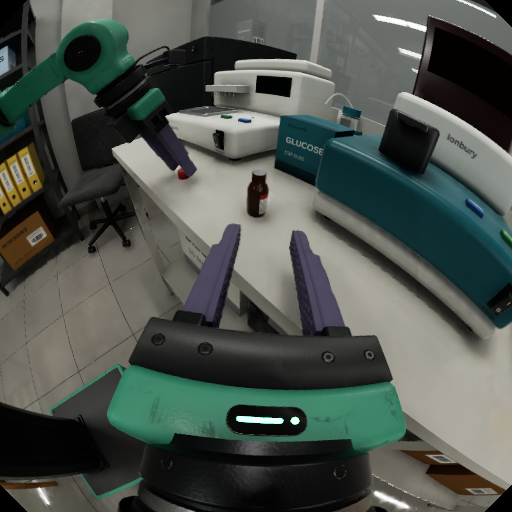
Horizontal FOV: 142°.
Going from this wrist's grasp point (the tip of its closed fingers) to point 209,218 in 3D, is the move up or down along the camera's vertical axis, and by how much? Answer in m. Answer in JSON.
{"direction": "up", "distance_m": 0.029}

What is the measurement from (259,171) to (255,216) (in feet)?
0.18

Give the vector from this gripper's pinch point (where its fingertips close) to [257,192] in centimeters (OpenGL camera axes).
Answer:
(-0.6, 5.4, -5.4)

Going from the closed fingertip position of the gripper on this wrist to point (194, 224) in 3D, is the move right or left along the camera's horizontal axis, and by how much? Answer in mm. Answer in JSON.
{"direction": "left", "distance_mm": 80}

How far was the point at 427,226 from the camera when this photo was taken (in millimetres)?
147

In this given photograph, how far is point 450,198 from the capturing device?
0.13 metres

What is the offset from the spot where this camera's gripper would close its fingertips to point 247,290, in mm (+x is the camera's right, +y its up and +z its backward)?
(-16, -49, -27)

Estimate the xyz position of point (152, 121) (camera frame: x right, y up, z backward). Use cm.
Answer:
(-12.1, 15.7, -18.4)

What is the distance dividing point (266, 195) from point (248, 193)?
0.81 inches

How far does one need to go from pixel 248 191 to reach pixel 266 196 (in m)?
0.02

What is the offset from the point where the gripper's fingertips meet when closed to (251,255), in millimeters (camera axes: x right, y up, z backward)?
(-12, -15, -39)

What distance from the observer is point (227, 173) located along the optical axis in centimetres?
32.7

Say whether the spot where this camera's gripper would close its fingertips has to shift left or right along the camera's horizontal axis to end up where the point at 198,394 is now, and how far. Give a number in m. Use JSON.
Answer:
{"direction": "left", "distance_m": 0.022}

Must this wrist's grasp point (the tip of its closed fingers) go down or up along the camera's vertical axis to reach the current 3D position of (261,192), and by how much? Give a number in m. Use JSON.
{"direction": "up", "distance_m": 0.054}

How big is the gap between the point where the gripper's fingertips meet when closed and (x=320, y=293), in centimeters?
8.2

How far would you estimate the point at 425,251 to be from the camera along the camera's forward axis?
6.26 inches

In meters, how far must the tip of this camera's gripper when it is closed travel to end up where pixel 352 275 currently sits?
0.10

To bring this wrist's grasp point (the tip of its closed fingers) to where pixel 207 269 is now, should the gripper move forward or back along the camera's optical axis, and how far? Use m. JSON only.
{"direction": "back", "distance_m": 0.062}

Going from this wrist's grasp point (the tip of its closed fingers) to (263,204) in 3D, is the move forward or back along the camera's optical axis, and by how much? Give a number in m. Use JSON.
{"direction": "forward", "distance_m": 0.068}

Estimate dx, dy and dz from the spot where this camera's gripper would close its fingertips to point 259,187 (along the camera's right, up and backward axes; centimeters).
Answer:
(-0.4, 5.9, -5.2)
